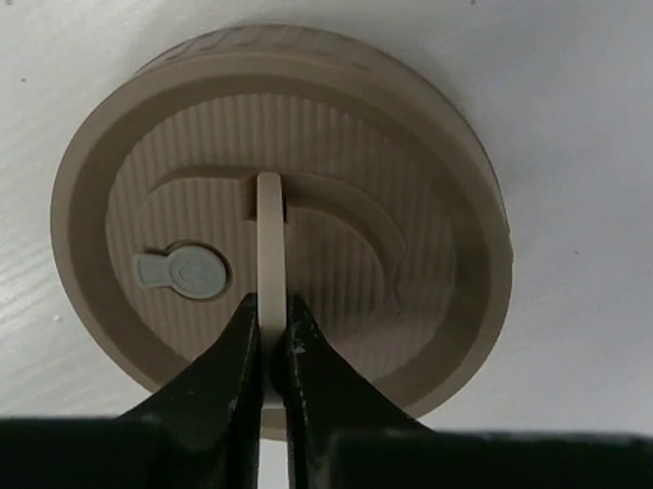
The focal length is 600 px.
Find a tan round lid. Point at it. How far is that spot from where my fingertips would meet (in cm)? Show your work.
Where the fingertips would meet: at (272, 306), depth ≈ 14.9 cm
Tan round lid: at (397, 236), depth ≈ 13.8 cm
Forward = object depth - fingertip depth = 13.8 - 14.9 = -1.1 cm
Right of the fingertips ≈ 2.9 cm
Down from the fingertips ≈ -1.8 cm
Total distance = √(forward² + right² + down²) = √((-1.1)² + 2.9² + (-1.8)²) = 3.6 cm
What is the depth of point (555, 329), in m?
0.190
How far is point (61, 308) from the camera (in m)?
0.200
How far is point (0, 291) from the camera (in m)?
0.198
